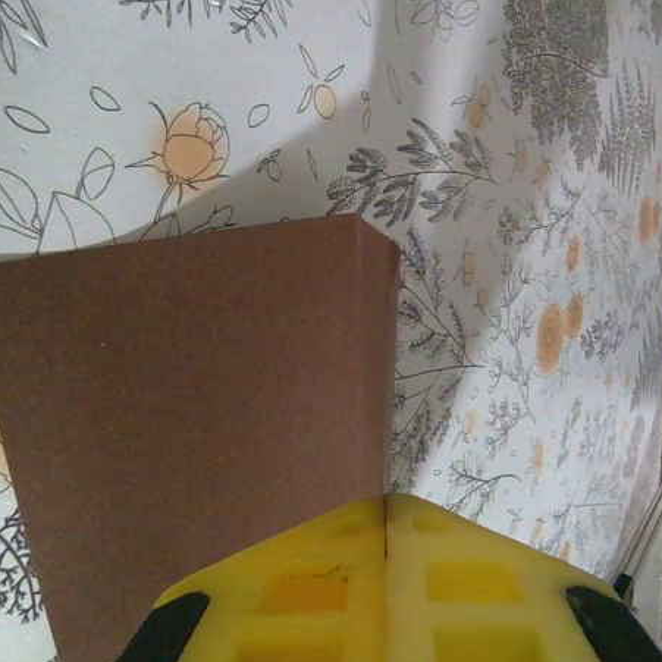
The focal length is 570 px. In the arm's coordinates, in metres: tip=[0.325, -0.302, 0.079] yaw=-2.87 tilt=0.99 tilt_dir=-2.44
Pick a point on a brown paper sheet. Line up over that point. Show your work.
Brown paper sheet: at (190, 388)
Where the gripper would land: (243, 479)
Error right in the image ≈ -0.007 m
Error up in the image ≈ 0.020 m
Image right, in the arm's axes = (cos(yaw), sin(yaw)) = (cos(-2.87), sin(-2.87)) = (-0.963, -0.268)
Image up, in the arm's axes = (-sin(yaw), cos(yaw)) = (0.268, -0.963)
Move = error right * image right + error up * image up = -0.007 * (-0.963, -0.268) + 0.020 * (0.268, -0.963) = (0.012, -0.017) m
Goal = tip + move = (0.325, -0.302) + (0.012, -0.017) = (0.337, -0.319) m
Distance to move = sqrt(0.012^2 + (-0.017)^2) = 0.021 m
Lined up already (within 0.02 m)? 0.021 >= 0.02, so no
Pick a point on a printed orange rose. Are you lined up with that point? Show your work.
Printed orange rose: at (549, 345)
Where the gripper would land: (243, 479)
Error right in the image ≈ 0.240 m
Error up in the image ≈ -0.004 m
Image right, in the arm's axes = (cos(yaw), sin(yaw)) = (cos(-2.87), sin(-2.87)) = (-0.963, -0.268)
Image up, in the arm's axes = (-sin(yaw), cos(yaw)) = (0.268, -0.963)
Move = error right * image right + error up * image up = 0.240 * (-0.963, -0.268) + (-0.004) * (0.268, -0.963) = (-0.232, -0.060) m
Goal = tip + move = (0.325, -0.302) + (-0.232, -0.060) = (0.093, -0.362) m
Distance to move = sqrt((-0.232)^2 + (-0.060)^2) = 0.240 m
Lined up (within 0.02 m)? 0.240 >= 0.02, so no
